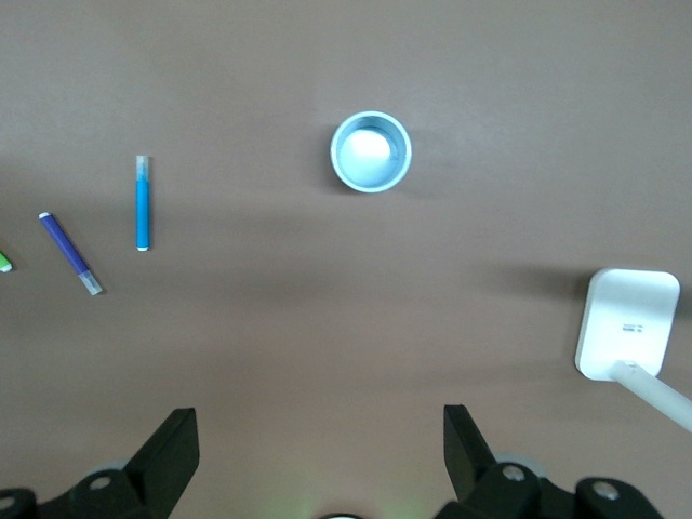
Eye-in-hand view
(1) Tell me the end-effector-frame translation to the blue cup. Roughly is fine. Spell it out.
Solution: Right forty-five millimetres; up one hundred sixty-nine millimetres; forward four hundred eleven millimetres.
